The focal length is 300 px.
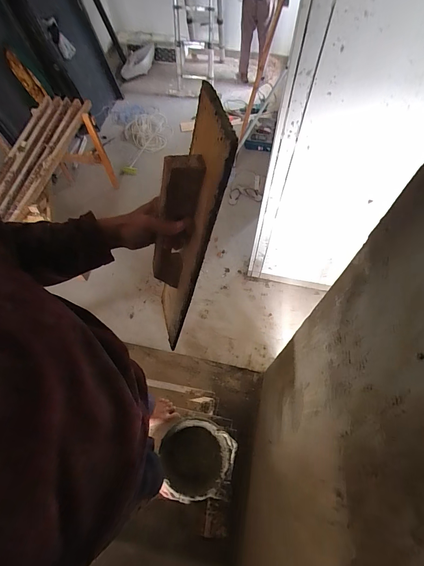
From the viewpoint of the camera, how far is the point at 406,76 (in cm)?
111.8

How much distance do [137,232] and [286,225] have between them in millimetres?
1632

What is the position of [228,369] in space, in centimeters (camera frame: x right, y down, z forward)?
(12.4, 65.2, 224.3)

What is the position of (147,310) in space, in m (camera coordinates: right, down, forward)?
(-0.533, 0.229, 2.455)

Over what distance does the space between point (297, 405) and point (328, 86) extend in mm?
1228

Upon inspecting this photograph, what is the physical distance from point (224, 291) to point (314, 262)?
775 millimetres

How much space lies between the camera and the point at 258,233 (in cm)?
211.6

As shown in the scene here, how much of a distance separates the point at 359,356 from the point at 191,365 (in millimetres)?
1744

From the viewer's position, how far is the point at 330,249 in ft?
6.662

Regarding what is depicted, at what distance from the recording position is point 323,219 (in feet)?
6.025

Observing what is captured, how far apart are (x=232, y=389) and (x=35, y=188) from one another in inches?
75.97

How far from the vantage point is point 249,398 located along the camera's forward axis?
85.36 inches

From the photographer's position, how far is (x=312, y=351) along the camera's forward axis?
1042mm

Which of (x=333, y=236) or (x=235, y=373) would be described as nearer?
(x=333, y=236)

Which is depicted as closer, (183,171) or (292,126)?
(183,171)

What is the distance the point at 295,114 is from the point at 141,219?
117.4 centimetres

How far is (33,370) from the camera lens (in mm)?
228

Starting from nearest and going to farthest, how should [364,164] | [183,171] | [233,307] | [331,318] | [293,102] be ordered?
[183,171] < [331,318] < [293,102] < [364,164] < [233,307]

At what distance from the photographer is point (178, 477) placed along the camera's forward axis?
101.2 cm

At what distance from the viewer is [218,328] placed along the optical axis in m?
2.386

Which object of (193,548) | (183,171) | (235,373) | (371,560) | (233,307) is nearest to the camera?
(183,171)

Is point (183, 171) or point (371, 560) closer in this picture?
point (183, 171)

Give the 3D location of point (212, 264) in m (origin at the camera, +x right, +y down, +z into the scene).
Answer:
(0.005, -0.168, 2.658)
